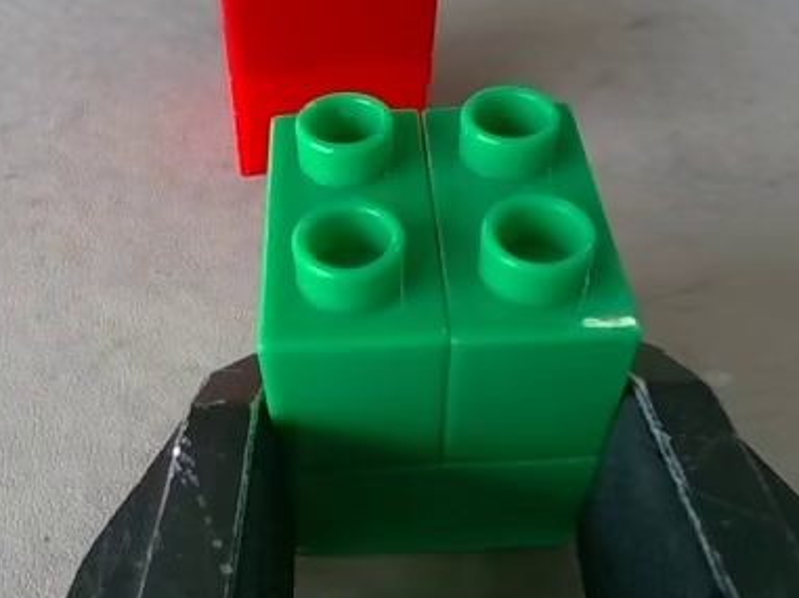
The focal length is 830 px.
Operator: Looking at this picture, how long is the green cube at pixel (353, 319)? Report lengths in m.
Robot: 0.040
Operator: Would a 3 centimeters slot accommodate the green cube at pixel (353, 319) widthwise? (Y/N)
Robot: Y
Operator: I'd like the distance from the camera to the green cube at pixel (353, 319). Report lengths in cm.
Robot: 7.3
